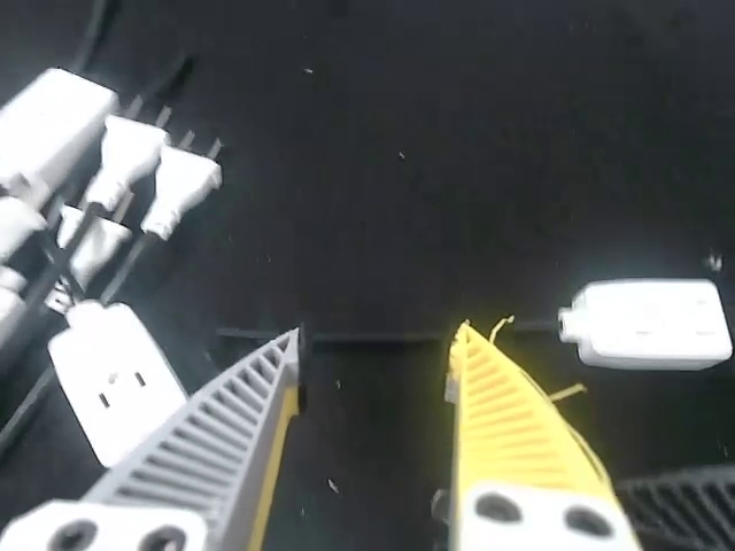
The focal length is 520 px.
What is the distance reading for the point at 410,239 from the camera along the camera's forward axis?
0.757 ft

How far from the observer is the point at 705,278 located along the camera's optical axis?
232mm

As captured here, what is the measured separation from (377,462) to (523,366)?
0.07 meters

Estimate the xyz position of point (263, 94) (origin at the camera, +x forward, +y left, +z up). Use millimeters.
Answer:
(267, 46, 88)

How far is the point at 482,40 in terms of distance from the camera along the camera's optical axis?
0.30 m

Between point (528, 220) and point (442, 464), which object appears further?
point (528, 220)

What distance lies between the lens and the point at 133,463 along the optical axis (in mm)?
83

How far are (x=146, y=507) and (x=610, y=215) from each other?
0.23 metres

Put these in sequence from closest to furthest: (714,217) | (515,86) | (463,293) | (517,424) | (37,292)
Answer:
(517,424)
(37,292)
(463,293)
(714,217)
(515,86)

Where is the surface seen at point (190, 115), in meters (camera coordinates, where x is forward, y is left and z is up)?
(0.257, 0.080, 0.075)

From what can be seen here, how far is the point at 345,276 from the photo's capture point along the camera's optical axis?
219 millimetres

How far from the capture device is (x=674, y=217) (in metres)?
0.25

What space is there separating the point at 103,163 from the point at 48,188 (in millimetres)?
24

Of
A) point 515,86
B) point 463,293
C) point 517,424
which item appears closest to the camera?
point 517,424

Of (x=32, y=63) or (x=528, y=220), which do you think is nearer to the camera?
(x=528, y=220)

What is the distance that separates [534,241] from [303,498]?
14.5 cm

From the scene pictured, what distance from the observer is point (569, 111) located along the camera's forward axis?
275 millimetres

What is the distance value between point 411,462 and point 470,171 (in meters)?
0.14

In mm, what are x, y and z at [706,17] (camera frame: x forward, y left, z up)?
(319, -217, 154)

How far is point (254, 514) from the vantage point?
8.8 cm

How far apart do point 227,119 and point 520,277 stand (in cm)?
15.7

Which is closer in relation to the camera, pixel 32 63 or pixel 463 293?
pixel 463 293

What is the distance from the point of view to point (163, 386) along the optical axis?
17.0cm
